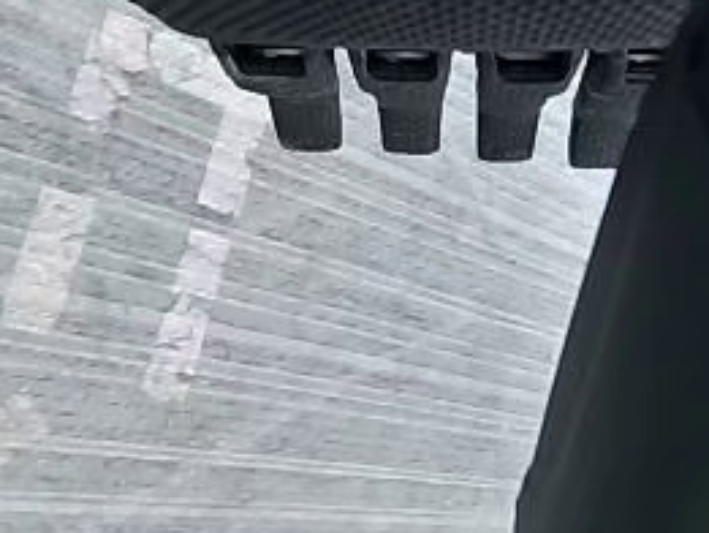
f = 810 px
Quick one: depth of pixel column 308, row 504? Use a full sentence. Pixel column 308, row 504 sits 802 mm from the camera.
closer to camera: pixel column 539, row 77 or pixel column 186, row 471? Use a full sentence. The nearer to the camera, of pixel column 539, row 77 and pixel column 186, row 471, is pixel column 539, row 77.
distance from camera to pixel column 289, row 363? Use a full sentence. The distance between the camera and pixel column 289, row 363 comes out to 780 mm.
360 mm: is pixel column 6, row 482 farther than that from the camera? yes
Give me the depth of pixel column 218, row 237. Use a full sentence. In this image, the depth of pixel column 218, row 237 is roughly 733 mm.
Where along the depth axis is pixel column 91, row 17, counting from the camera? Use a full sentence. The scene depth at pixel column 91, row 17 is 658 mm.
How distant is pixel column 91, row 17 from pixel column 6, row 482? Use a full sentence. The 3D distance between pixel column 6, row 482 and pixel column 91, row 17 comes to 356 mm.
